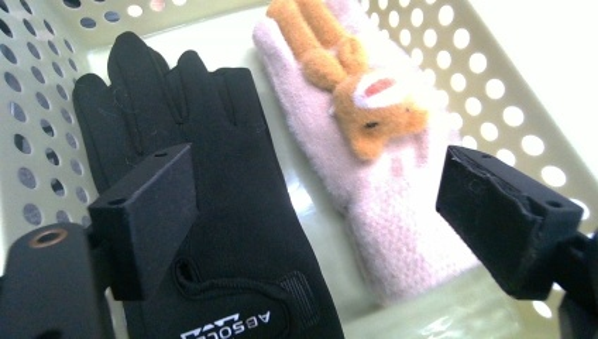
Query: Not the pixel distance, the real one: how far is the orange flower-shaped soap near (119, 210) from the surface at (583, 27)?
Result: No orange flower-shaped soap in view, so I can't say.
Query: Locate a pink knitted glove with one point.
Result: (395, 233)
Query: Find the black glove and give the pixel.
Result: (212, 212)
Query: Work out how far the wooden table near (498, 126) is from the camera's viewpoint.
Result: I don't see a wooden table.
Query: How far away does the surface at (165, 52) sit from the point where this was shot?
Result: around 21.2 centimetres
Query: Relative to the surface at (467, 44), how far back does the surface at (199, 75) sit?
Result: around 2.3 centimetres
